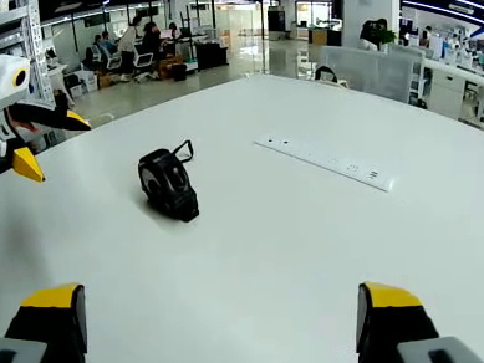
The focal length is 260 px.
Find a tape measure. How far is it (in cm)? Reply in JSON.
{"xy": [168, 183], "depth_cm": 34.4}
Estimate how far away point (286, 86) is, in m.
0.965
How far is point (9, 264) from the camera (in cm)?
27.9
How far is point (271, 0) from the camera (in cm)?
519.2
